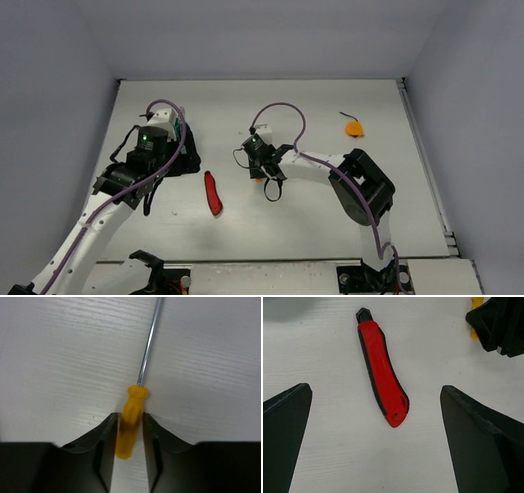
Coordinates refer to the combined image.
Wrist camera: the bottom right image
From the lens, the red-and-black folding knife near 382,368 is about 33.7 centimeters away.
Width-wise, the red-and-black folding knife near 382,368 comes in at 3.1 centimeters.
